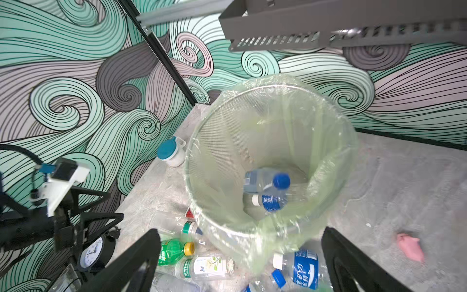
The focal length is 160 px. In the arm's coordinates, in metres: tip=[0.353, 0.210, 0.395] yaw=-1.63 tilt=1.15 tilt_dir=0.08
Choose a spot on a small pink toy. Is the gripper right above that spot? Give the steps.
Small pink toy: pixel (407, 242)
Going straight down, the gripper lands at: (269, 258)
Error right in the image: about 0.246 m
Error up in the image: about 0.037 m
Image right, in the arm's axes = (cos(yaw), sin(yaw)) = (cos(-1.63), sin(-1.63)) = (-0.059, -0.998)
Image up, in the arm's axes = (-sin(yaw), cos(yaw)) = (0.998, -0.059)
Move = error right * image right + error up * image up = 0.246 * (-0.059, -0.998) + 0.037 * (0.998, -0.059) = (0.022, -0.248) m
Goal = tip + move = (0.353, 0.210) + (0.022, -0.248) = (0.375, -0.038) m
Length of the move = sqrt(0.022^2 + (-0.248)^2) = 0.249 m
Lined up (within 0.02 m)? 0.249 >= 0.02, so no
